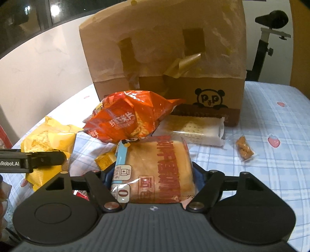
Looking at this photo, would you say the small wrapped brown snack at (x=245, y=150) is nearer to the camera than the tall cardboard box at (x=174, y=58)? yes
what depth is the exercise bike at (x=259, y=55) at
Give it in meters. 0.639 m
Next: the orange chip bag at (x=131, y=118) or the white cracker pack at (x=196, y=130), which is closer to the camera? the orange chip bag
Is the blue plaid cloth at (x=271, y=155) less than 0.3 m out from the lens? yes
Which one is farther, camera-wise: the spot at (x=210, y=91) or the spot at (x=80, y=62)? the spot at (x=80, y=62)
